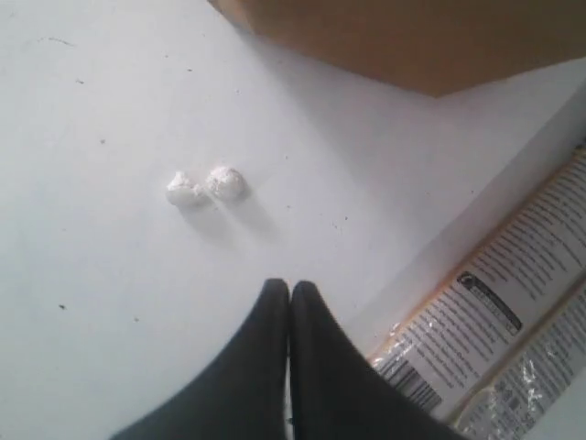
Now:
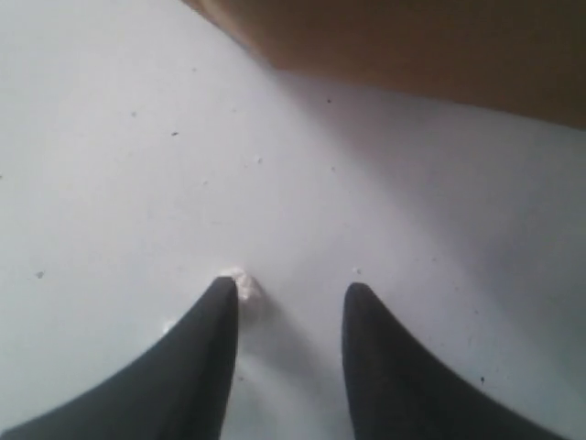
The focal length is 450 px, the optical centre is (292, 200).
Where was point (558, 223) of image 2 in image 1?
[390, 146]
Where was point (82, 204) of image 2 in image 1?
[132, 108]
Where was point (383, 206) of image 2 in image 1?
[301, 128]
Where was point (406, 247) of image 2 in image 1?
[311, 151]
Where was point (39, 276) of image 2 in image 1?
[104, 145]
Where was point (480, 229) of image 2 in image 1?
[350, 146]
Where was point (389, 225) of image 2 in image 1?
[304, 138]
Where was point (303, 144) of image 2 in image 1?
[261, 90]
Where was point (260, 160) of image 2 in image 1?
[237, 96]
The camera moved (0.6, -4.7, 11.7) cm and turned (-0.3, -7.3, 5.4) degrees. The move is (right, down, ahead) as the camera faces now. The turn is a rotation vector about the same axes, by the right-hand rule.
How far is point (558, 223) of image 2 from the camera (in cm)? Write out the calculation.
In image 1: (390, 146)
Lens distortion: small
Corrected for the turn = (390, 146) rotated by (0.3, 7.3, -5.4) degrees = (446, 130)
Shift in x = 446 − 558 = -112 px
Pixels from centre = 446 − 292 = 154 px
Depth = (focal length × move right − pixels from centre × move ahead) ÷ shift = (450 × 0.6 − 154 × 11.7) ÷ (-112) = (270 − 1801.8) ÷ (-112) = -1531.8 ÷ (-112) = 13.7 cm
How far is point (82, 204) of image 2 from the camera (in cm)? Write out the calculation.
In image 1: (132, 108)
Lens distortion: small
Corrected for the turn = (132, 108) rotated by (0.3, 7.3, -5.4) degrees = (186, 121)
Shift in x = 186 − 82 = 104 px
Pixels from centre = 186 − 292 = -106 px
Depth = (focal length × move right − pixels from centre × move ahead) ÷ shift = (450 × 0.6 − (-106) × 11.7) ÷ 104 = (270 − (-1240.2)) ÷ 104 = 1510.2 ÷ 104 = 14.5 cm
